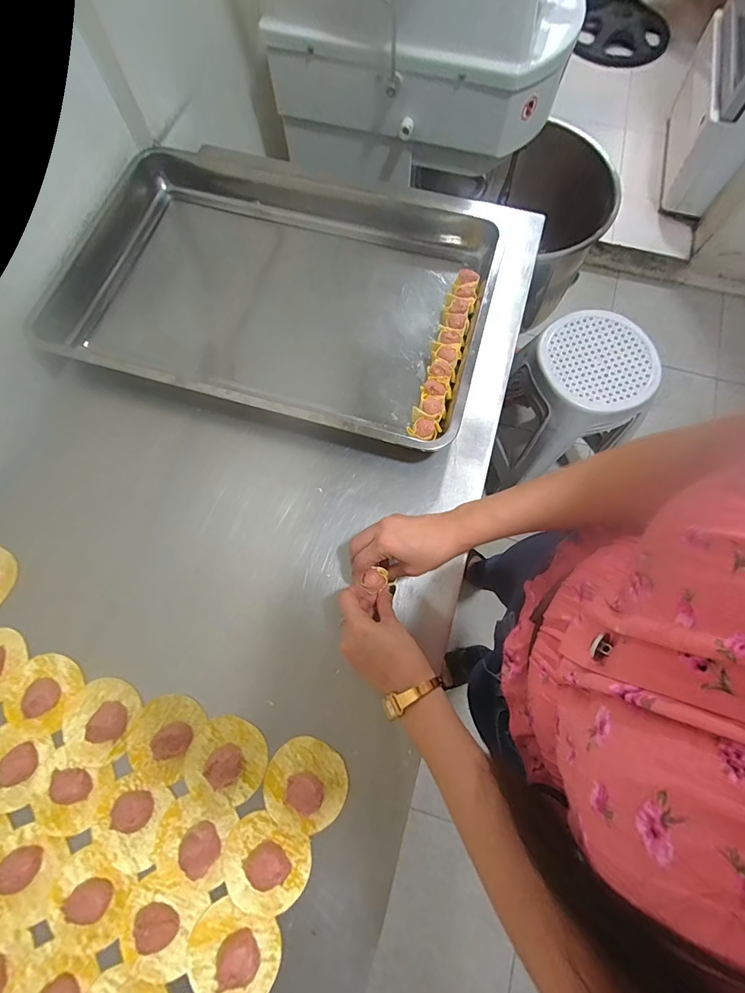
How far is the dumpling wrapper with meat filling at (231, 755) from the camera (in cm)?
41.9
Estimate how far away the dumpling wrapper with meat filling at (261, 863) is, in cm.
39.3
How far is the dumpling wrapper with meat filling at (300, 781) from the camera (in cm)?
41.3
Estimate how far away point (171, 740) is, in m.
0.416
